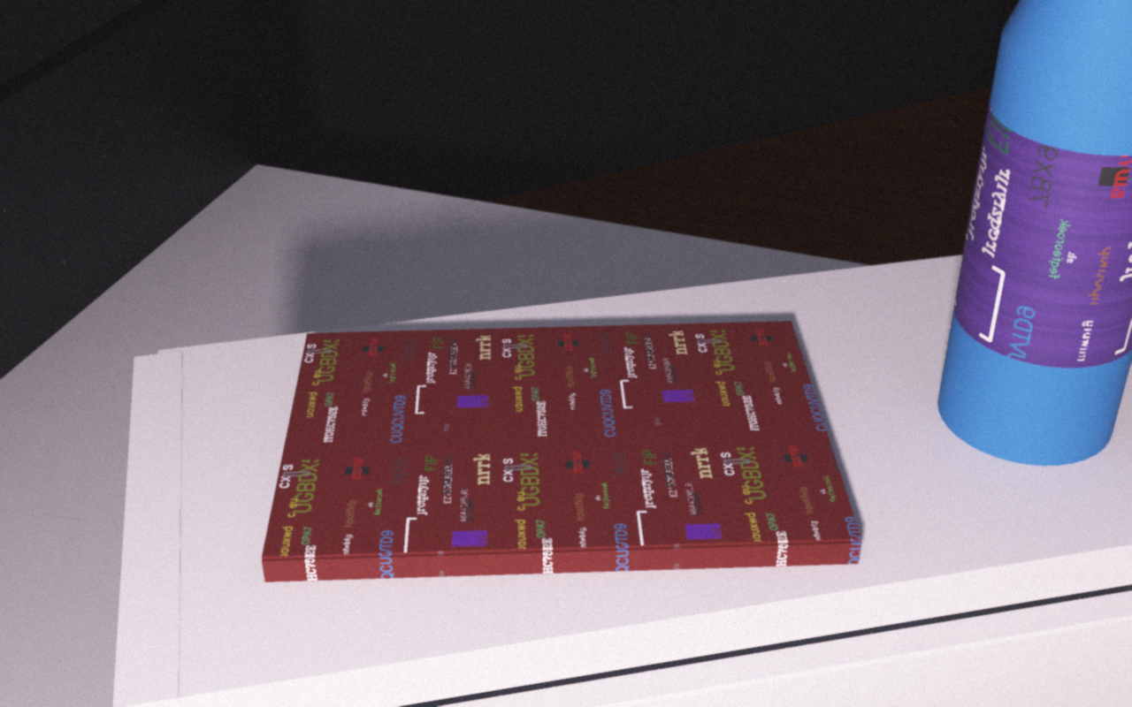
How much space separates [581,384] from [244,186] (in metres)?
0.854

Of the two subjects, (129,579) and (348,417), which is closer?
(129,579)

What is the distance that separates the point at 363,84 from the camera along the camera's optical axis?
2.418m

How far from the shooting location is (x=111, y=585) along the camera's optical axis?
0.850 metres

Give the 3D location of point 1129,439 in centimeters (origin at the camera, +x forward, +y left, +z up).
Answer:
(48.9, -19.4, -3.0)

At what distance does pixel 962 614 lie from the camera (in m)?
0.607

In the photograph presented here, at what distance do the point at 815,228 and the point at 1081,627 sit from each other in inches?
85.08

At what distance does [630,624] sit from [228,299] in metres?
0.772

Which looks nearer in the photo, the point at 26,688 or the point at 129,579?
the point at 129,579

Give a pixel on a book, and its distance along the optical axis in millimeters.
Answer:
(555,454), 468 millimeters

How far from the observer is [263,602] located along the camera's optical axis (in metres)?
0.424

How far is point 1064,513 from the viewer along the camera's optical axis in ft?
1.498

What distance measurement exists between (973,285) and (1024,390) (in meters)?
0.038

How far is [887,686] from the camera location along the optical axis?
17.22 inches

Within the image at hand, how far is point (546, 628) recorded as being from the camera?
0.415 m

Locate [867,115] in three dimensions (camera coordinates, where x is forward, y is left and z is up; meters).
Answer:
(2.967, -0.630, 0.498)

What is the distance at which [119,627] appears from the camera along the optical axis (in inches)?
16.34
